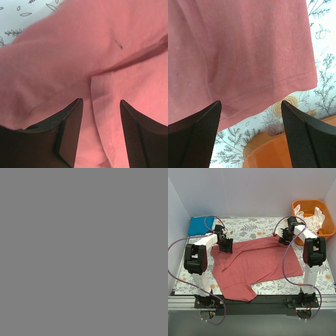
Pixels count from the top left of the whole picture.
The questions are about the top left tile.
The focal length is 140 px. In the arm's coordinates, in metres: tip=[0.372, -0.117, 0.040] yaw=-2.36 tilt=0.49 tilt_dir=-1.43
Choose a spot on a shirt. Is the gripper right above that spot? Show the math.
Shirt: pixel (139, 80)
Where the gripper would land: (94, 91)
Error right in the picture ≈ 0.061 m
Error up in the picture ≈ 0.006 m
Picture right, in the arm's axes = (cos(yaw), sin(yaw)) = (cos(-2.36), sin(-2.36)) = (-0.710, -0.704)
Picture up, in the arm's axes = (-sin(yaw), cos(yaw)) = (0.704, -0.710)
Move = error right * picture right + error up * picture up = 0.061 * (-0.710, -0.704) + 0.006 * (0.704, -0.710) = (-0.039, -0.047) m
New position = tip + move = (0.372, -0.117) + (-0.039, -0.047) = (0.333, -0.164) m
Length of the move = sqrt((-0.039)^2 + (-0.047)^2) = 0.061 m
Lined up (within 0.02 m)? 0.061 >= 0.02, so no
